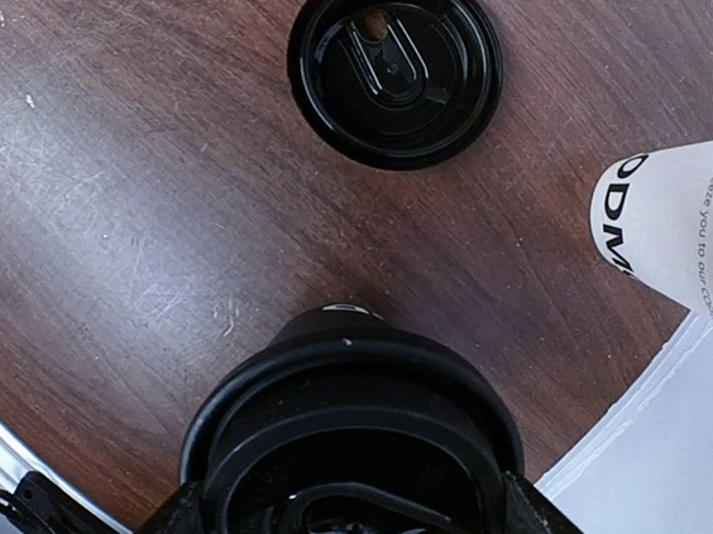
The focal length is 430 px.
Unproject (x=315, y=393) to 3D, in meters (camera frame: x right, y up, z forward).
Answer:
(-0.008, -0.025, 0.081)

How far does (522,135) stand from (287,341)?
15.9cm

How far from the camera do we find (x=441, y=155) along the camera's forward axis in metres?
0.169

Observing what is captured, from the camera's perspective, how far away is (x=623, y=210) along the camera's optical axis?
16.7cm

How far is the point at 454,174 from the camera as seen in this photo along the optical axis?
192mm

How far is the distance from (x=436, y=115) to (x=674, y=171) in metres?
0.104

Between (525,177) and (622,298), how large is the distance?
3.73 inches

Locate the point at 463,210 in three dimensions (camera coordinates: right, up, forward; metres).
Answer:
(0.050, 0.027, 0.195)

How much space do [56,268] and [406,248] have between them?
179 millimetres

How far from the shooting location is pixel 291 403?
0.260 feet

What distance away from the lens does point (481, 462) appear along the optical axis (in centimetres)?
7.8

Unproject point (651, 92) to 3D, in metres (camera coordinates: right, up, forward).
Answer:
(0.167, 0.099, 0.190)

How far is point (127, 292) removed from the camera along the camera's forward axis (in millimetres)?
190

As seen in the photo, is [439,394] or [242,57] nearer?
[439,394]

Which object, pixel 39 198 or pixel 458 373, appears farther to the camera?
pixel 39 198

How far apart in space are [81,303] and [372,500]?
7.27 inches

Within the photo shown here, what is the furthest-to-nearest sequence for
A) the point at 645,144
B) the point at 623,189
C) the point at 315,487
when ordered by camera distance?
the point at 645,144 → the point at 623,189 → the point at 315,487

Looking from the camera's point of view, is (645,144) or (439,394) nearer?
(439,394)

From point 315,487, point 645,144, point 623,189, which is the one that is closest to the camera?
point 315,487

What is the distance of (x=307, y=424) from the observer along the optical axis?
0.248 feet

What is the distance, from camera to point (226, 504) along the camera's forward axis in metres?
0.078

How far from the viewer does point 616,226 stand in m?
0.175

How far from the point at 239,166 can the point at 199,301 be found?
66mm
